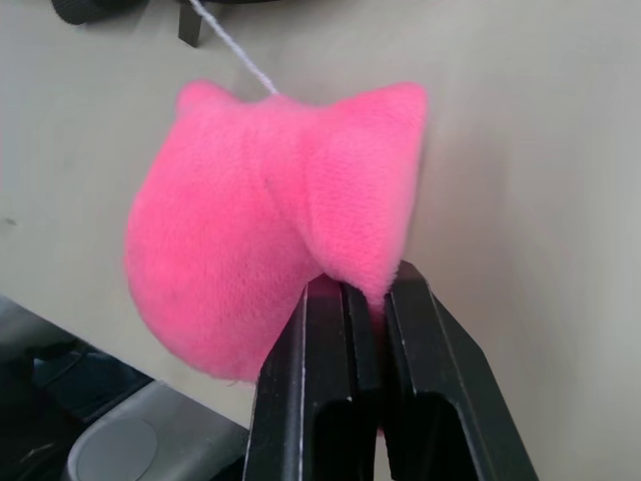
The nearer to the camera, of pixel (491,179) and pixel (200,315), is pixel (200,315).
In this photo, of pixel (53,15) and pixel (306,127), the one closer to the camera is pixel (306,127).
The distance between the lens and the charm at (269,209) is 3.8 inches.
